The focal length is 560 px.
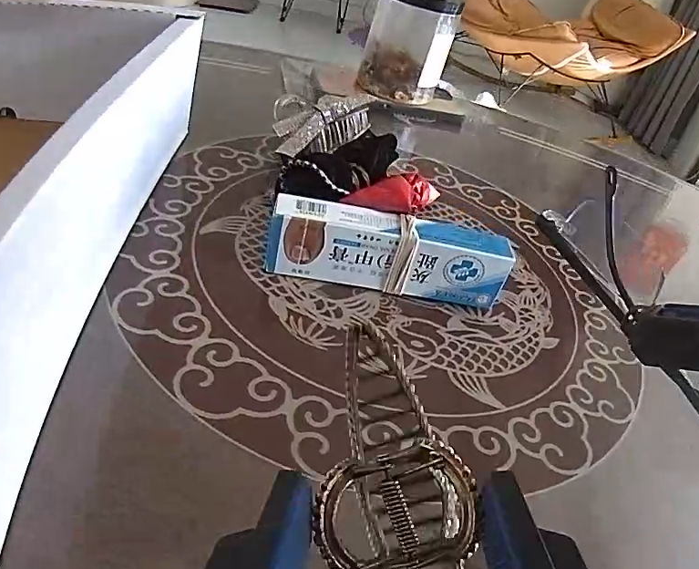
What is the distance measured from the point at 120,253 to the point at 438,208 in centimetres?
24.3

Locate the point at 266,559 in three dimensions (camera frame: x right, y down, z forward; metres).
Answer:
(-0.014, 0.044, 0.083)

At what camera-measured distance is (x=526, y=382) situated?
1.030ft

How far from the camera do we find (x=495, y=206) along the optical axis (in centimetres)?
46.4

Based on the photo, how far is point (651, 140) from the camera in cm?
244.1

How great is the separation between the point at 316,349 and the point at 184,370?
7.1cm

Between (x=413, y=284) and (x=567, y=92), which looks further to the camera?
(x=567, y=92)

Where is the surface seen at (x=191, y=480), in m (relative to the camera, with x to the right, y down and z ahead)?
(-0.068, 0.081, 0.222)

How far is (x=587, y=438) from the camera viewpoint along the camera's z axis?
0.958ft

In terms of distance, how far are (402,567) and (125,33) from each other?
0.389 meters

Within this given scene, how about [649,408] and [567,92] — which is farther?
[567,92]

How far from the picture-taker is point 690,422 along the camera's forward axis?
32.4 cm

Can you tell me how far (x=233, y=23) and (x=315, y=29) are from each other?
15.27 inches

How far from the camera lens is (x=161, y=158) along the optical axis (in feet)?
1.211

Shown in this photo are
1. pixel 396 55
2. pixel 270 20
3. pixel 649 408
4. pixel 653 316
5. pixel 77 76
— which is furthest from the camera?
pixel 270 20

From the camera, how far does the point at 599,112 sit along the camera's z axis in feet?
8.584

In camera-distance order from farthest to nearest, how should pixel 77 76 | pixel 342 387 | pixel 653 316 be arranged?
pixel 77 76 → pixel 342 387 → pixel 653 316

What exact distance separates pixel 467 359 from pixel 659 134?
8.688 ft

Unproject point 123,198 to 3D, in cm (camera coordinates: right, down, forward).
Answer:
(-12.8, -5.1, 29.8)

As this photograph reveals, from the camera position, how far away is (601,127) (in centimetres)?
244.9

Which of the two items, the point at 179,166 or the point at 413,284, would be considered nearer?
the point at 413,284

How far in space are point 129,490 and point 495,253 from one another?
236 millimetres

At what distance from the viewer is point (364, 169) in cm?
37.1
